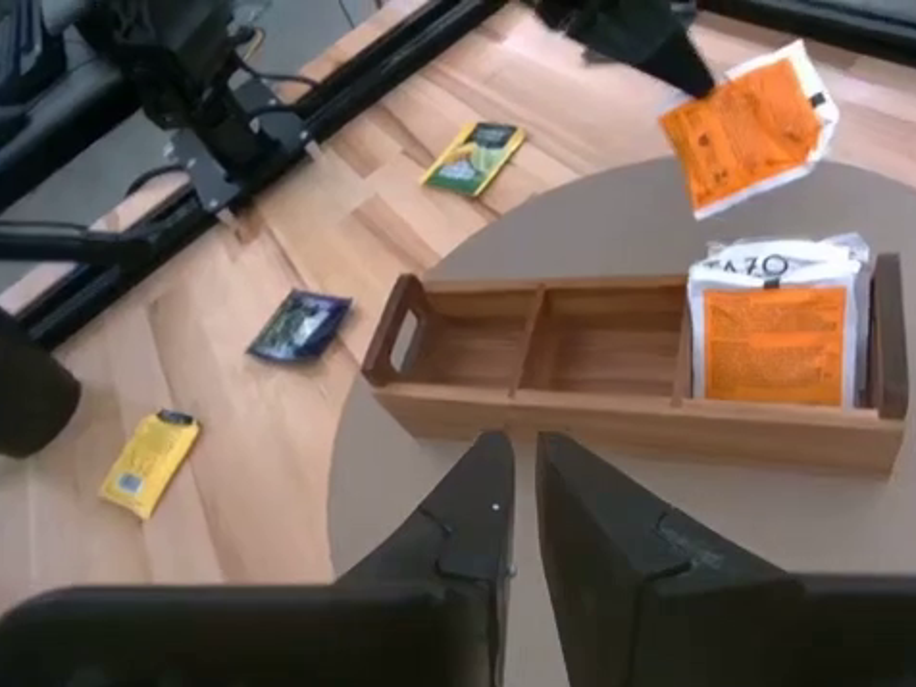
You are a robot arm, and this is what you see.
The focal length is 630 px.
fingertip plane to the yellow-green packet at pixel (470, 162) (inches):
16.7
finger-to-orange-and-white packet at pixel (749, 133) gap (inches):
10.6
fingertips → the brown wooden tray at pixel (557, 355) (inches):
9.6
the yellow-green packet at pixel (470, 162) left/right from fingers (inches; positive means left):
+0.4
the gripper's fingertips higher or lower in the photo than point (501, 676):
higher
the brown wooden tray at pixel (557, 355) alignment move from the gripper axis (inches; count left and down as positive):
(-1.5, +2.7)
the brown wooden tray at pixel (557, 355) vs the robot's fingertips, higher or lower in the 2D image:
higher
